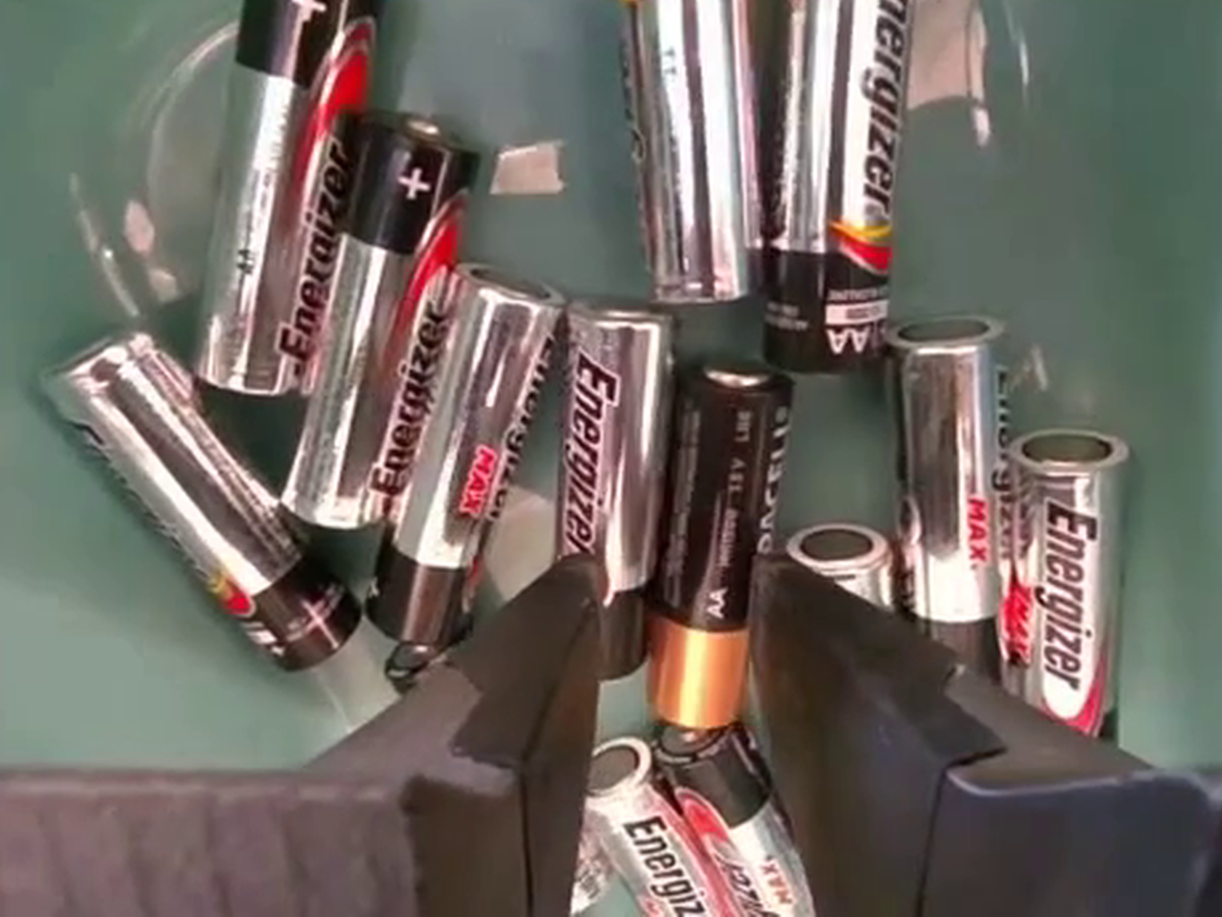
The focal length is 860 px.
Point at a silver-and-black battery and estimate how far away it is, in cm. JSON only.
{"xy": [391, 301], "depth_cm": 9.9}
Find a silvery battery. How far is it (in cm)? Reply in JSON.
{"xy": [710, 128], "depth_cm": 9.0}
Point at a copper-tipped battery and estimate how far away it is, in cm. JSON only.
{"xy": [734, 394], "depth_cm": 9.8}
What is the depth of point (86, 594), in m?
0.117
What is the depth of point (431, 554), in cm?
10.5
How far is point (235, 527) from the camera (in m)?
0.107
